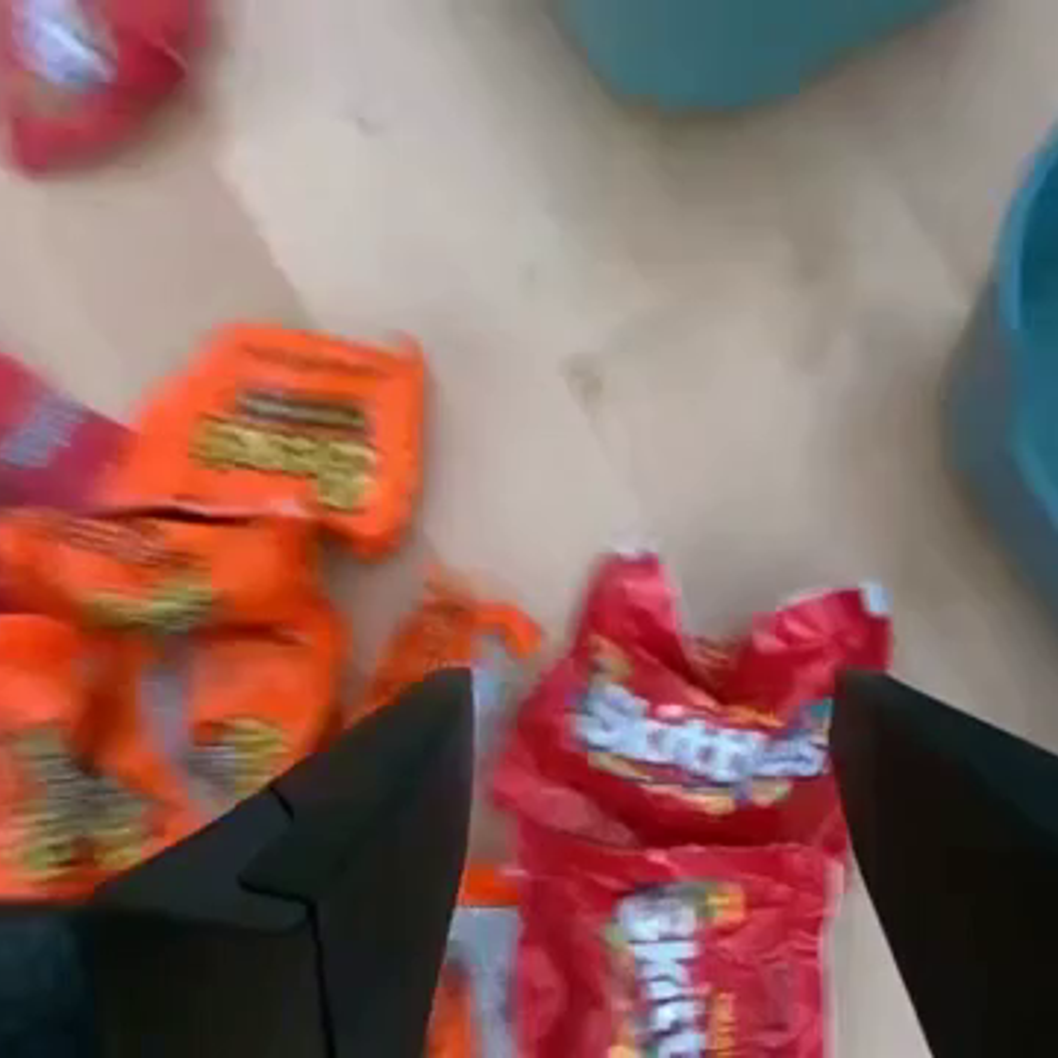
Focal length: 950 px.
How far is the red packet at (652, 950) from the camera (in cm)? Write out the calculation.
Real size ~ 6.3 cm
Endpoints: (520, 945), (822, 958)
Size in the image = sqrt((822 - 520)**2 + (958 - 945)**2) = 302 px
Depth = focal length * real size / size in the image = 950 * 6.3 / 302 = 19.8 cm
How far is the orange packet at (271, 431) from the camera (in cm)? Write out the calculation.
Real size ~ 4.4 cm
Endpoints: (255, 510), (294, 329)
Size in the image = sqrt((294 - 255)**2 + (510 - 329)**2) = 185 px
Depth = focal length * real size / size in the image = 950 * 4.4 / 185 = 22.6 cm
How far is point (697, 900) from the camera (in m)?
0.20
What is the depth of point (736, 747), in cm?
19.5
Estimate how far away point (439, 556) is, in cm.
22.5
